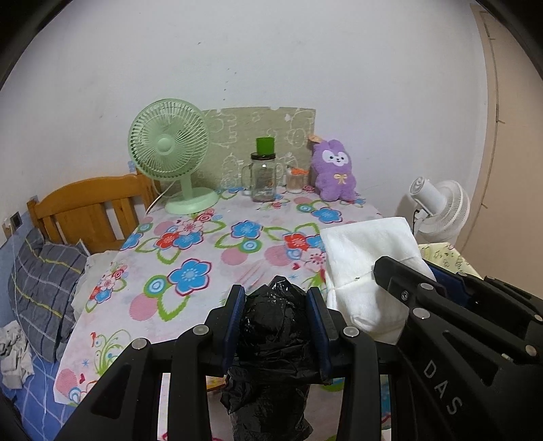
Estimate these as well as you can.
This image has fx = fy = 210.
**Question:** The surface at (214, 252) vs the crumpled black plastic bag @ (275, 326): how much deeper into the scene is the first?
**Answer:** The surface at (214, 252) is farther by 0.317 m.

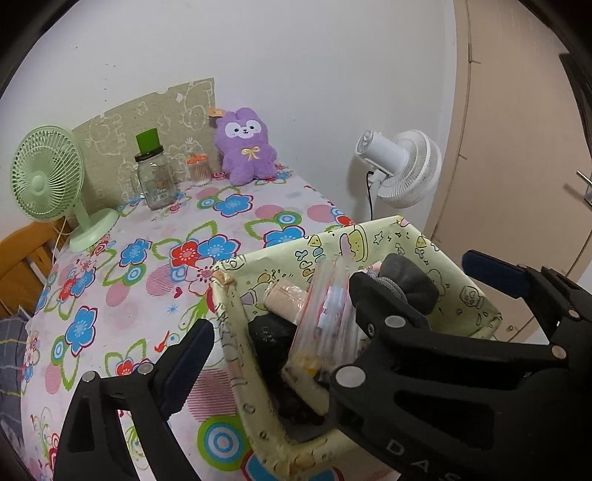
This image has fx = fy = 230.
**Question:** The surface at (306, 144) vs the beige roll @ (287, 296): how much deeper into the scene is the first?
**Answer:** The surface at (306, 144) is farther by 0.474 m.

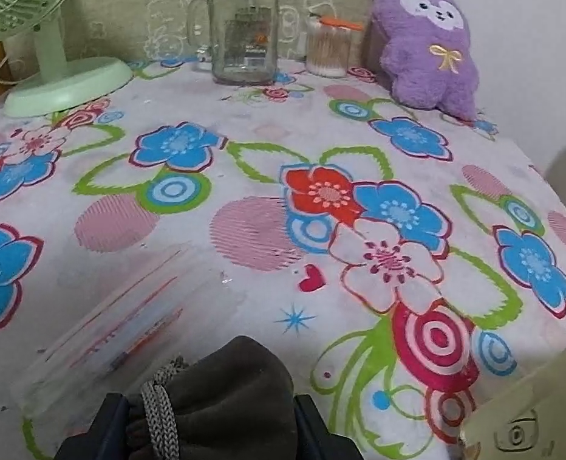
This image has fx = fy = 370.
**Question:** The cotton-swab cup @ (327, 48) vs the dark grey drawstring pouch @ (230, 428): how much deeper into the scene is the first?
**Answer:** The cotton-swab cup @ (327, 48) is farther by 0.346 m.

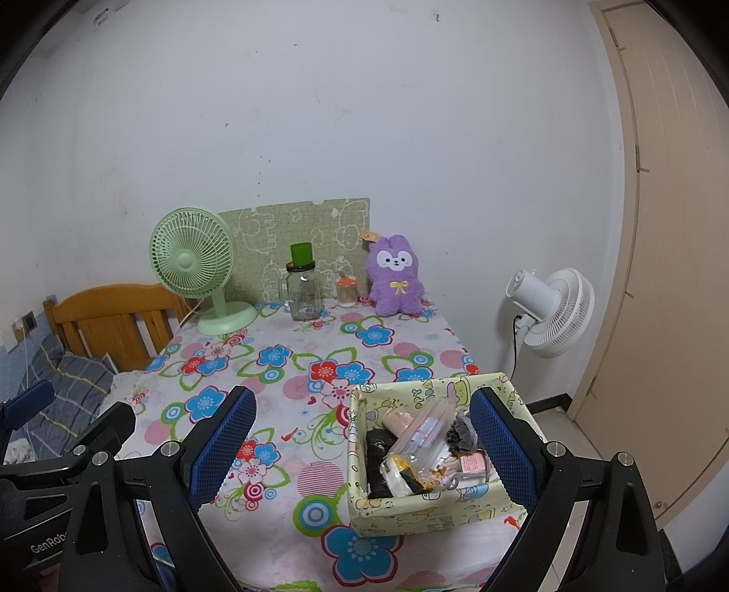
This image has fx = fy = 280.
**Question:** The flowered table @ (291, 360) vs the grey scrunchie @ (462, 432): how much deeper into the scene is the first?
**Answer:** The flowered table @ (291, 360) is farther by 0.288 m.

